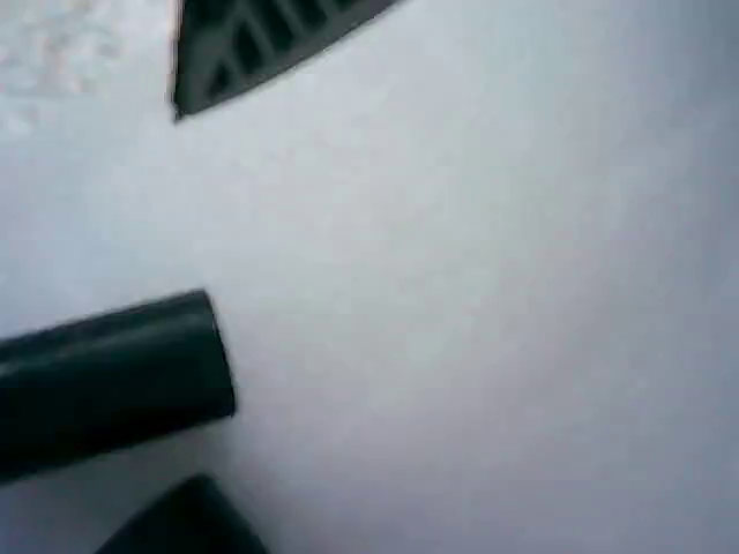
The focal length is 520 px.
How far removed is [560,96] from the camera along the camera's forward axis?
18.1cm

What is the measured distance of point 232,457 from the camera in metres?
0.207

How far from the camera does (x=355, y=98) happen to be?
17.6cm

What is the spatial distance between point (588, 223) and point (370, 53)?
0.099 metres

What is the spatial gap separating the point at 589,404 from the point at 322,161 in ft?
0.473

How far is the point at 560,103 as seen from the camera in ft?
0.594

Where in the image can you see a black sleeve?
(110, 374)

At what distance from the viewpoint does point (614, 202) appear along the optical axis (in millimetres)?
192

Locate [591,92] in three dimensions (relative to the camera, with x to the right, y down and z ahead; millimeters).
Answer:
(72, -64, 181)

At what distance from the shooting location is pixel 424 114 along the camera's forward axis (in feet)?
0.587

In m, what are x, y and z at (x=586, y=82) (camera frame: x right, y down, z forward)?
(0.070, -0.067, 0.180)

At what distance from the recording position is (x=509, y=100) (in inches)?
7.07

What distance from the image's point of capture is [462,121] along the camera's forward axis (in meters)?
0.180

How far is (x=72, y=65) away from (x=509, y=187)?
151 mm

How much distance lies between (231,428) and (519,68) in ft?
0.555
